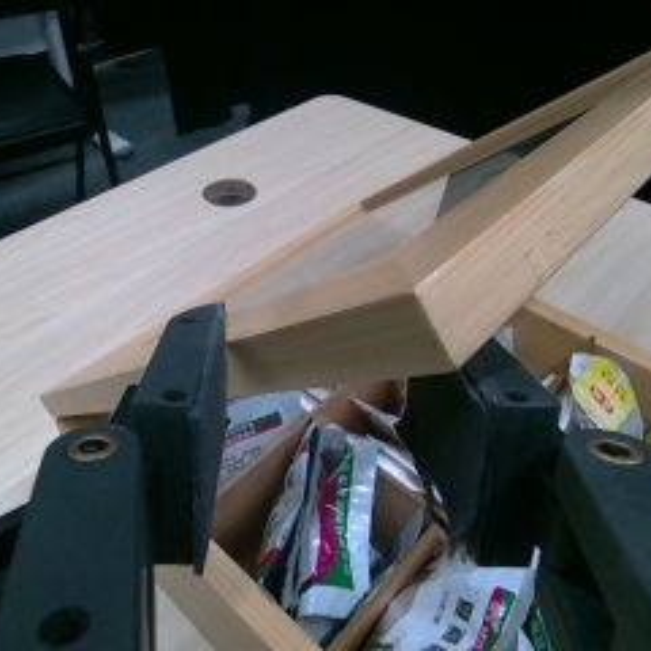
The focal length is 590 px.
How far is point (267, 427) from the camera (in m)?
0.25
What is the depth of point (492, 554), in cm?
7.7
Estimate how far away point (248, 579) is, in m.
0.21
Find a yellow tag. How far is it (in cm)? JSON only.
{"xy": [600, 389], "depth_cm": 27.0}
